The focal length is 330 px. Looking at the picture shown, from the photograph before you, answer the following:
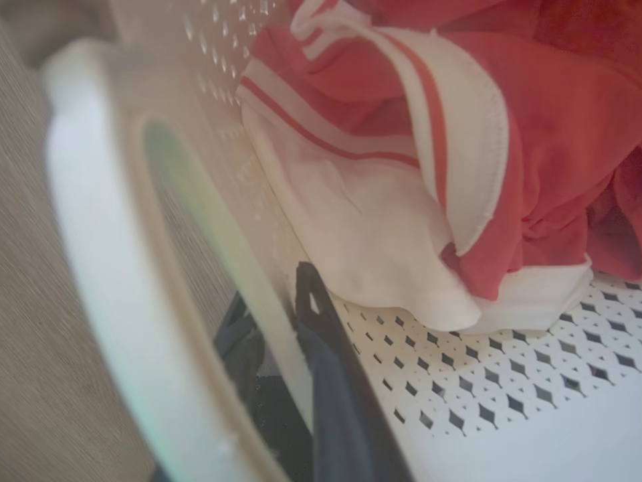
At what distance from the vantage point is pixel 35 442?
366mm

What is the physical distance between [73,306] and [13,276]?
6.4cm

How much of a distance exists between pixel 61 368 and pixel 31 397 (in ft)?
0.189

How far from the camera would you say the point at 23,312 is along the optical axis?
12.37 inches

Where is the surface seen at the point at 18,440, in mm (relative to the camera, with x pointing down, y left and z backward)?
(246, 369, -361)

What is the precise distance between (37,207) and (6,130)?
73 millimetres

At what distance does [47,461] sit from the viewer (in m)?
0.379

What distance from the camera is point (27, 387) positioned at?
1.118 ft

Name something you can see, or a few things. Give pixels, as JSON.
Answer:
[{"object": "white side handle", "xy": [92, 234]}]

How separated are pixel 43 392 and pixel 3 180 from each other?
24.6 cm

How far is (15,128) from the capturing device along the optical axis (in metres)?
0.261

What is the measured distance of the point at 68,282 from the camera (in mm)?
316

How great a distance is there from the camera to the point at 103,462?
397 mm

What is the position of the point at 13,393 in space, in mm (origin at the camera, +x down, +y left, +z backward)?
(176, 353, -339)

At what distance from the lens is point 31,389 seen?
34.3 cm
